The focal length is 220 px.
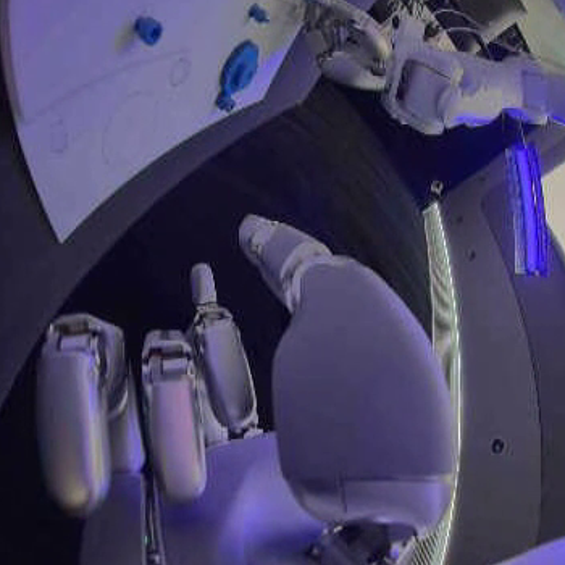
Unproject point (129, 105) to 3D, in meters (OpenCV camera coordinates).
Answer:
(-0.116, -0.116, 0.125)

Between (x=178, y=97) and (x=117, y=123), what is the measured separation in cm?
7.2

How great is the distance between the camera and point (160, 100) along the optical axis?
154 millimetres

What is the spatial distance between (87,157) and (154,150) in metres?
0.089

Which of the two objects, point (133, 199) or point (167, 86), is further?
point (133, 199)

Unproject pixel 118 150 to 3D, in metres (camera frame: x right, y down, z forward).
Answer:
(-0.139, -0.096, 0.144)

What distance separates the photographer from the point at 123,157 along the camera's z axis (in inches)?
6.11

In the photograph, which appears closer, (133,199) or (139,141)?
(139,141)

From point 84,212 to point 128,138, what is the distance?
67 mm

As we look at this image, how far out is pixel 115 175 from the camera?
0.519 ft

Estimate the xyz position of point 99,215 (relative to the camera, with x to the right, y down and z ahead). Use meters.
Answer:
(-0.192, -0.063, 0.177)

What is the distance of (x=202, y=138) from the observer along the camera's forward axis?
0.296 metres

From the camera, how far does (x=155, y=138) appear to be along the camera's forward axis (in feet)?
0.602

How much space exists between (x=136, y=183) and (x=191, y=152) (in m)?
0.109

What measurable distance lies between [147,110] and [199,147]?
0.554 ft

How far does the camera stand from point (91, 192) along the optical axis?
0.138m

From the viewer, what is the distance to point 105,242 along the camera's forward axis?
0.697 feet

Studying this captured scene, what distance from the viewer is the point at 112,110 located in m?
0.111

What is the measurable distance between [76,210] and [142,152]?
0.081m

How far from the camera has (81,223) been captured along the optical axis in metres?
0.154
